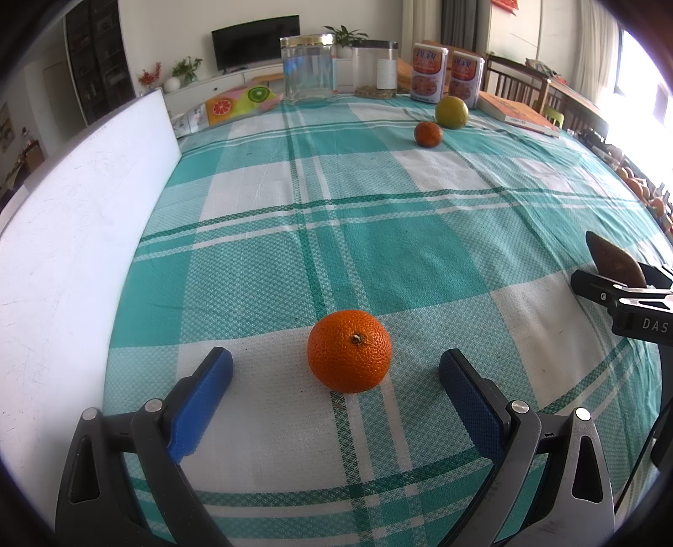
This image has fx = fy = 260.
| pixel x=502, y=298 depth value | 5 in |
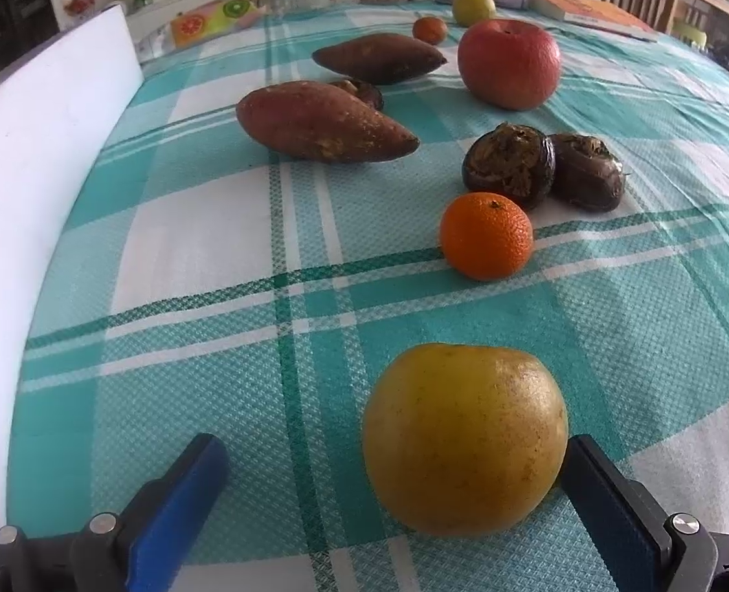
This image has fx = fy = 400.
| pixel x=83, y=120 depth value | 9 in |
